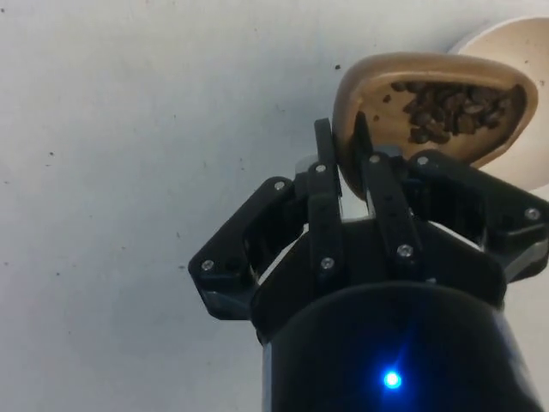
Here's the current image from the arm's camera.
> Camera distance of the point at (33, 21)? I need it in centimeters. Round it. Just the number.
36
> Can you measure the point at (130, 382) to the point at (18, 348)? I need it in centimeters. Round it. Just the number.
11
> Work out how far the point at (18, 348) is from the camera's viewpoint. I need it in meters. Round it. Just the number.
0.51
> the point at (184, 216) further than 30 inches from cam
Nope.
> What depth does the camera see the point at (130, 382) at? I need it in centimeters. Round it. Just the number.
53
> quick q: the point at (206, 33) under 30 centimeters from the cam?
Nope.
